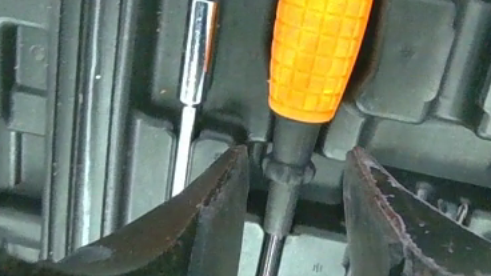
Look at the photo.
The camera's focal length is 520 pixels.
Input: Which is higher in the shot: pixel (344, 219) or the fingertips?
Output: The fingertips
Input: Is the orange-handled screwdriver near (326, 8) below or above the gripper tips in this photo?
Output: Above
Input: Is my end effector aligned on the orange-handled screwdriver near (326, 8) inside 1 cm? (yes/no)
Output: No
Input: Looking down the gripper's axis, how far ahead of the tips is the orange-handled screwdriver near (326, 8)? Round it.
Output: 3 cm
